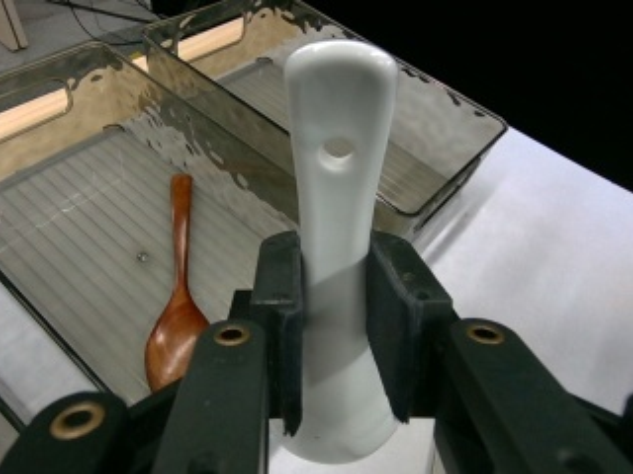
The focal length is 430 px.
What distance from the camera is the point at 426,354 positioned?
73 millimetres

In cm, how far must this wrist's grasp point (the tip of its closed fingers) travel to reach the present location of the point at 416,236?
24.3

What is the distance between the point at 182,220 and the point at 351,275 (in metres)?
0.244

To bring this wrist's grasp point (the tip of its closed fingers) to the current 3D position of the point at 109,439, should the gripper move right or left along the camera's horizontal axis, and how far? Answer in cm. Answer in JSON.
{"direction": "left", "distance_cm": 3.0}

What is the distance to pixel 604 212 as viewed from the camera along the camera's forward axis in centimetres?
42.4

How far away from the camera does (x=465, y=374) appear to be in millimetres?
62

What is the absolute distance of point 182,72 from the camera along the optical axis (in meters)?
0.320

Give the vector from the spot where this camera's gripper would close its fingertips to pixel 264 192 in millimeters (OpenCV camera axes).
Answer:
(-41, -38, 183)

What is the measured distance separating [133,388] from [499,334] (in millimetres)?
233

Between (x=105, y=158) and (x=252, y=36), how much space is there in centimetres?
20.2

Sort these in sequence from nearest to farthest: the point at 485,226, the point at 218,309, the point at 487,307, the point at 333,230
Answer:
the point at 333,230 → the point at 218,309 → the point at 487,307 → the point at 485,226

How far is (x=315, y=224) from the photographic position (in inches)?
3.52

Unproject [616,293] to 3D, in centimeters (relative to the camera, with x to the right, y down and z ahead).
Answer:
(24.7, 4.7, 36.4)

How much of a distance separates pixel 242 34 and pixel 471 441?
1.445 ft

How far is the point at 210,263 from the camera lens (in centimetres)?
30.4

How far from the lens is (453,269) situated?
0.346 meters

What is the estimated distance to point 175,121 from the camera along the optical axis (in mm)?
311

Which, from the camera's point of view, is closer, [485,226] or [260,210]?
[260,210]

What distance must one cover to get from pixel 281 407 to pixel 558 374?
30.1 cm

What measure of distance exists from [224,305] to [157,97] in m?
0.159

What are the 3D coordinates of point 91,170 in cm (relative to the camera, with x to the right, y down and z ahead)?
(-17.8, -5.3, 33.1)

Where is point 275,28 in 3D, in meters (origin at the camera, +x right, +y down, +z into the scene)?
(-0.042, -0.217, 0.443)

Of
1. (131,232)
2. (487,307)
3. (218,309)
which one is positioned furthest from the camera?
(487,307)

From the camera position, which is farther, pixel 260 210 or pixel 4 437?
pixel 260 210

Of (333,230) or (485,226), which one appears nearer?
(333,230)

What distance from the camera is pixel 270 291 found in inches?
3.00

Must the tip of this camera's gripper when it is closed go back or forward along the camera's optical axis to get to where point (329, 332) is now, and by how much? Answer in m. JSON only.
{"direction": "back", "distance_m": 0.020}
